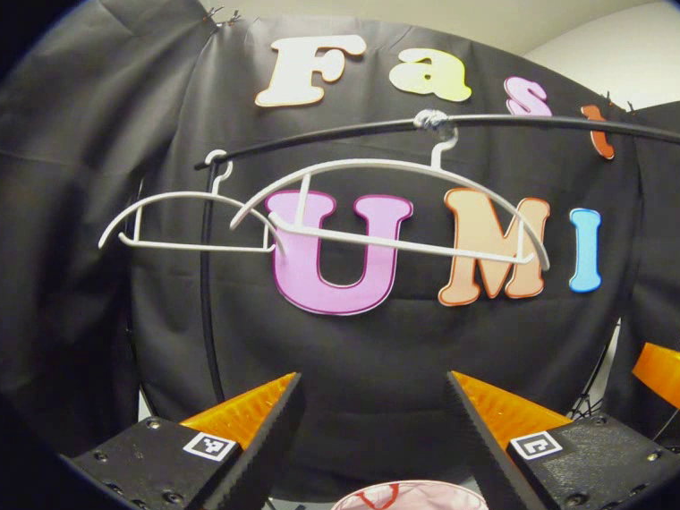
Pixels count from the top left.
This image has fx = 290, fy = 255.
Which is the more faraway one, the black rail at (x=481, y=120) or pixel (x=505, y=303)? Pixel (x=505, y=303).
